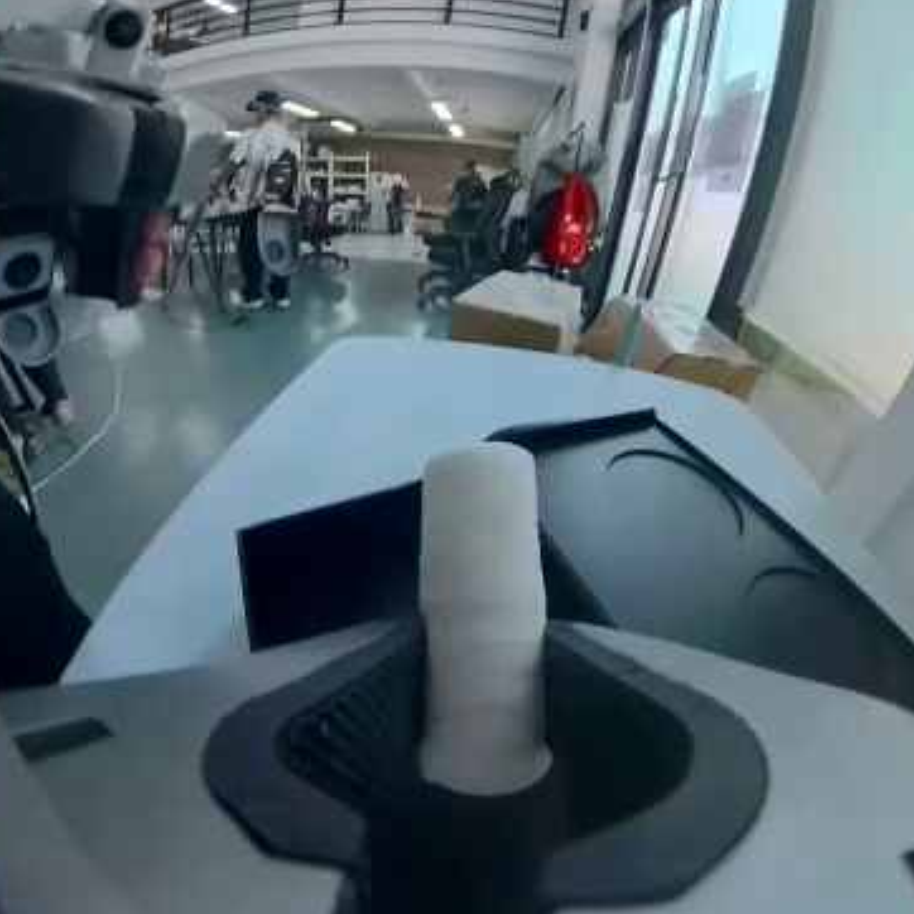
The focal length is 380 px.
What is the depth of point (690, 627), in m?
0.136
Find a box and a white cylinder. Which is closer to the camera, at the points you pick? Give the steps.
Box: at (675, 344), depth ≈ 88.1 cm
White cylinder: at (483, 599), depth ≈ 9.4 cm
Compare the depths: 9.4 < 88.1
Closer to the camera: white cylinder
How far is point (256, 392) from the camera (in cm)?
181.1
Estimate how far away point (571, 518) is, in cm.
18.1
